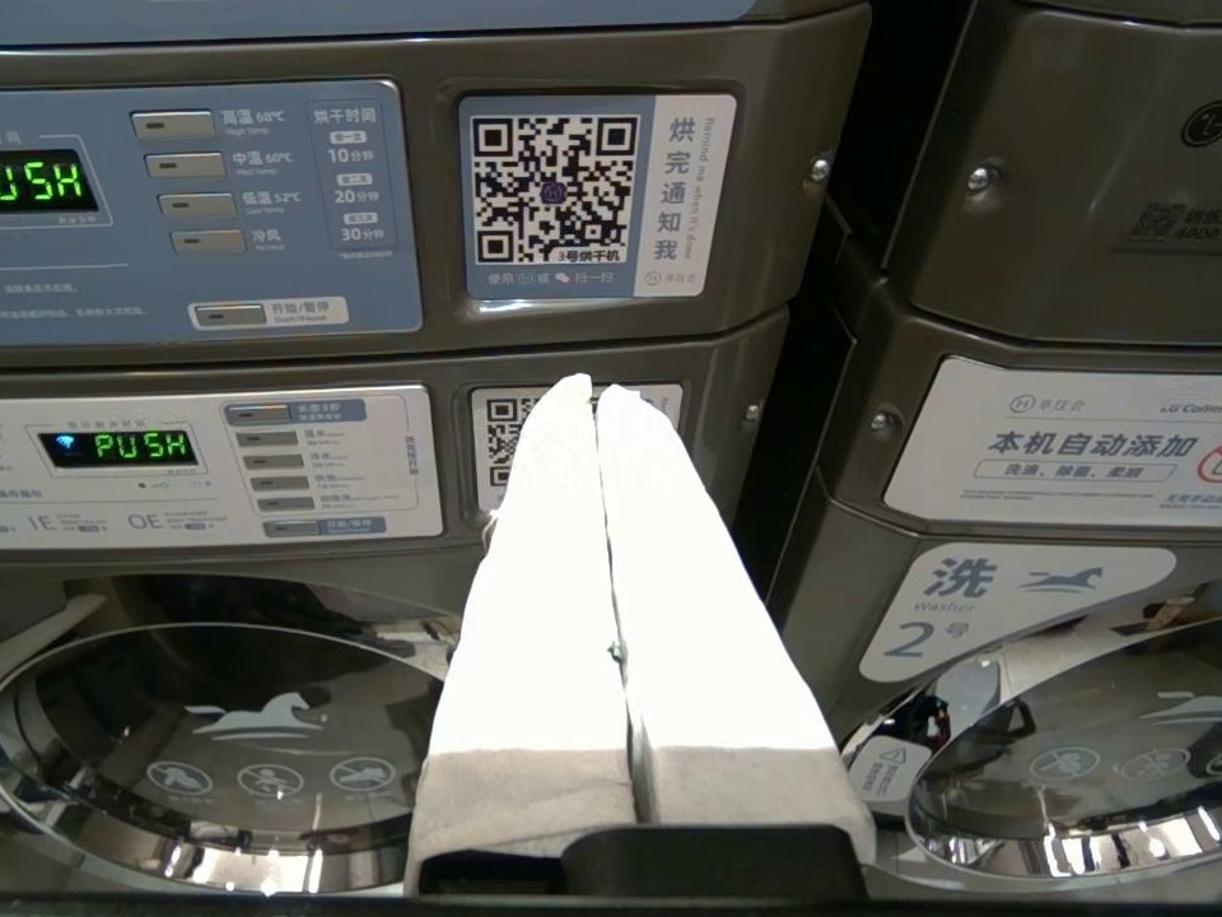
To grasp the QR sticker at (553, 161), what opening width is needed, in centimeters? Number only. 6.0
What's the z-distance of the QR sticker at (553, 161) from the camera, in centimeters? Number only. 30.9
